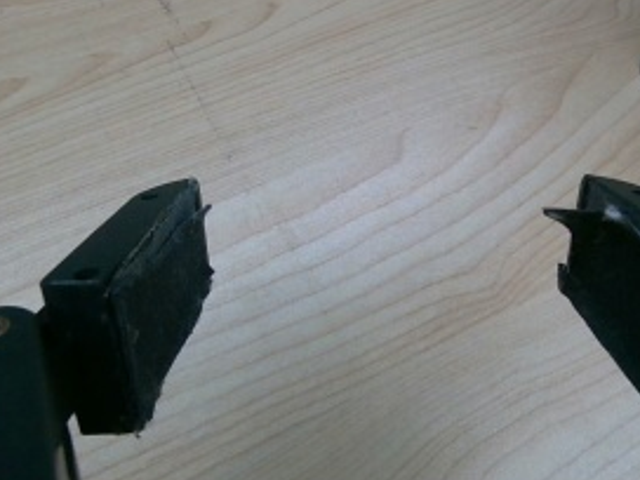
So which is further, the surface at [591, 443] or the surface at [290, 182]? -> the surface at [290, 182]
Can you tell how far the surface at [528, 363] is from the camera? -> about 17.0 cm
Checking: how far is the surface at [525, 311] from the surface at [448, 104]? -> about 9.8 cm
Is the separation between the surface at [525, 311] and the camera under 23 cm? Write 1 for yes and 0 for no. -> 1
